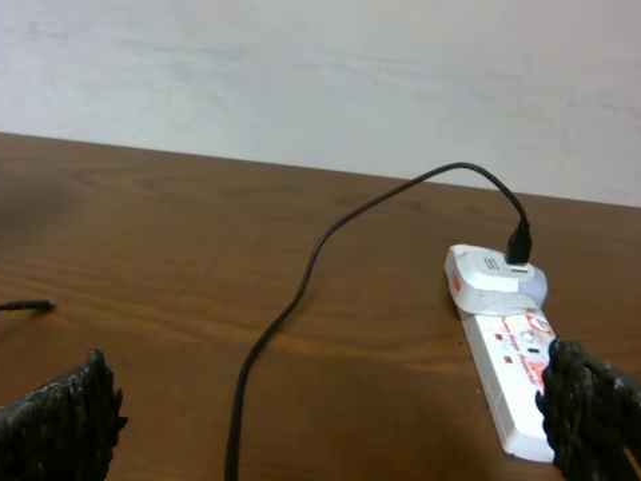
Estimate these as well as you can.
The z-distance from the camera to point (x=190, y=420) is 26.8 cm.
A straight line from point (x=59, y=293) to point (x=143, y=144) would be 32.4 cm long.
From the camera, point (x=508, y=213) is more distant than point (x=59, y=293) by 19.5 cm.
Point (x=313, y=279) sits 40.0 cm from the camera.
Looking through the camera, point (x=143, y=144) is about 62.1 cm away.
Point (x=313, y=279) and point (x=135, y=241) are 18.3 cm apart.
